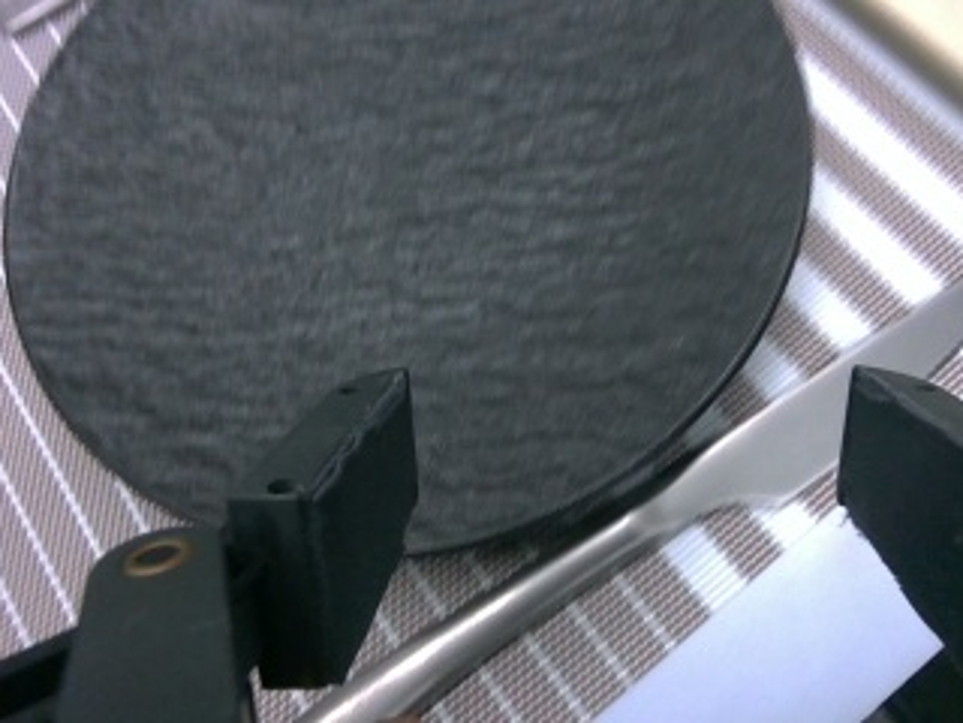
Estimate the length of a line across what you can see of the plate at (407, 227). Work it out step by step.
Real size: about 19.8 cm
Edge pixels: (10, 277), (786, 277)
Apparent size = 786 - 10 = 776 px
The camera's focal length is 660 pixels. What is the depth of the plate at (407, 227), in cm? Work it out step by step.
Depth = focal length * real size / apparent size = 660 * 19.8 / 776 = 16.8 cm
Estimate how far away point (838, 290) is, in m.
0.179
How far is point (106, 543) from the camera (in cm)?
17.7
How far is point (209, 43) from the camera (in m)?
0.196
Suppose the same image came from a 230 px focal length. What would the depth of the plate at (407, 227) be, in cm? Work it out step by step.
Depth = focal length * real size / apparent size = 230 * 19.8 / 776 = 5.9 cm
